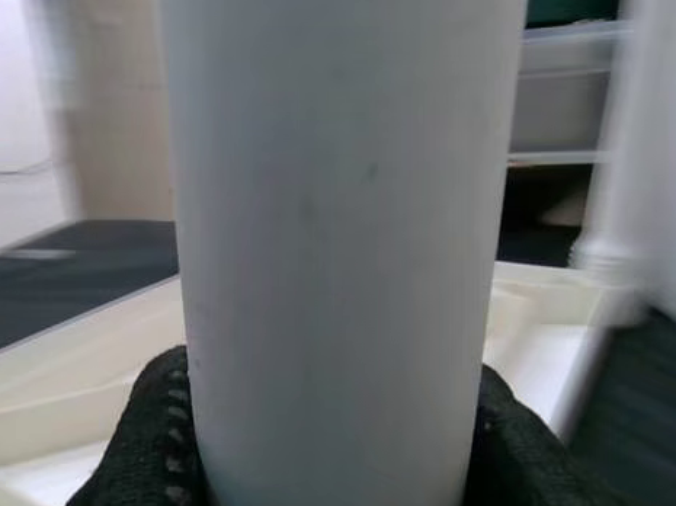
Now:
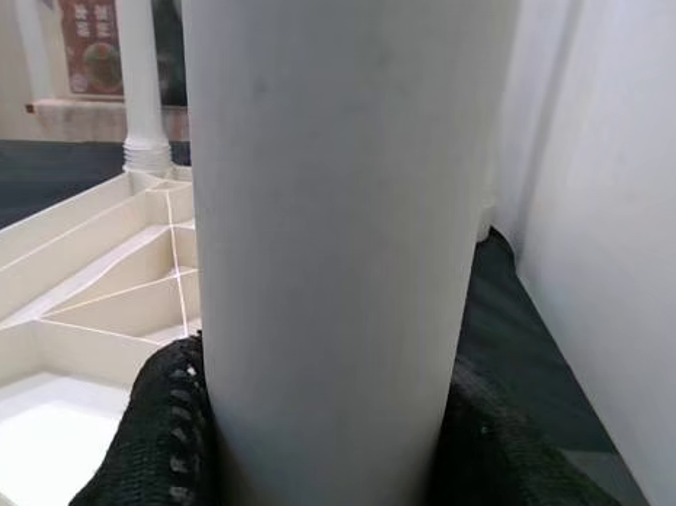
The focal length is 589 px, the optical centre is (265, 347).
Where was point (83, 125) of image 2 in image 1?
hidden
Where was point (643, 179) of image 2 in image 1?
out of view
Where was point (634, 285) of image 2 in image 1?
out of view
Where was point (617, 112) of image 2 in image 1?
out of view
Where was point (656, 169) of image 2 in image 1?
out of view
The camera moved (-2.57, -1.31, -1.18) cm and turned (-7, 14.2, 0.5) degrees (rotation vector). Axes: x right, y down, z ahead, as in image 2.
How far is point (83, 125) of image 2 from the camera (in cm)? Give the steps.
In image 1: hidden, so can't triangulate
Depth ≈ 100.6 cm
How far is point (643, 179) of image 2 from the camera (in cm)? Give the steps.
In image 1: out of view, so can't triangulate
Depth ≈ 37.9 cm
